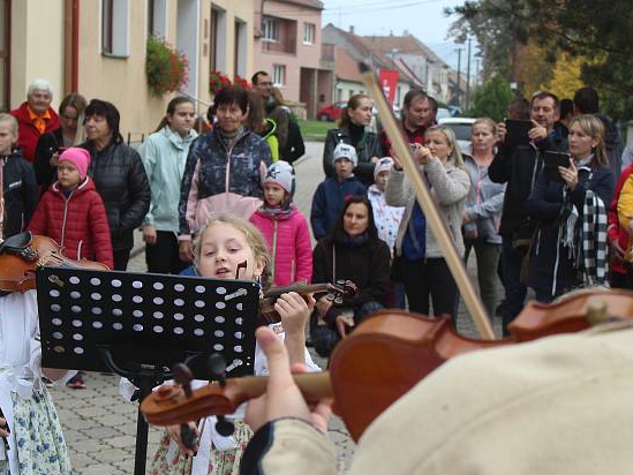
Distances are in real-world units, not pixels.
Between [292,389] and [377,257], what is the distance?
5759mm

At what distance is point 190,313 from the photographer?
3.28 m

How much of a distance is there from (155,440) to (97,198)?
176cm

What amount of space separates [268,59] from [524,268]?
58.4m

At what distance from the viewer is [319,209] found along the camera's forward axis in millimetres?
8102

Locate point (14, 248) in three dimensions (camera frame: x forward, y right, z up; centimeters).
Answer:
(371, -103, -4)

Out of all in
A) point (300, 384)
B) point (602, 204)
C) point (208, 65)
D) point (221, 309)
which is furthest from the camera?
point (208, 65)

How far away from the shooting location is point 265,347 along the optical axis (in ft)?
5.28

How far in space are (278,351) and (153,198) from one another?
22.0ft

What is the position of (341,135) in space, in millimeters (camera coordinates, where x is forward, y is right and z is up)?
(8804, 203, 817)

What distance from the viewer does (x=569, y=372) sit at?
1083 millimetres

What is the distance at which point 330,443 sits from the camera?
148 centimetres

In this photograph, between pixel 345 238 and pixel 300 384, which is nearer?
pixel 300 384

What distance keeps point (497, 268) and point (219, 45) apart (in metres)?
15.8

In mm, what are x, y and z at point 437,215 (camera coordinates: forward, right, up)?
(1664, 183, 34)

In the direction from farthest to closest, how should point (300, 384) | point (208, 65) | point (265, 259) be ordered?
1. point (208, 65)
2. point (265, 259)
3. point (300, 384)

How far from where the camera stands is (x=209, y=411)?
1.80 meters

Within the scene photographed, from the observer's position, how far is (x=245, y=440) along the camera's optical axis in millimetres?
3716

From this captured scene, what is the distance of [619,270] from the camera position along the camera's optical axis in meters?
7.15

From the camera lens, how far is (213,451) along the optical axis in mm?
3658

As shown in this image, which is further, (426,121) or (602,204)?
(426,121)

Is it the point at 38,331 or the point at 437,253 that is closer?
the point at 38,331

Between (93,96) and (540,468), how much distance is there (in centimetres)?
1435
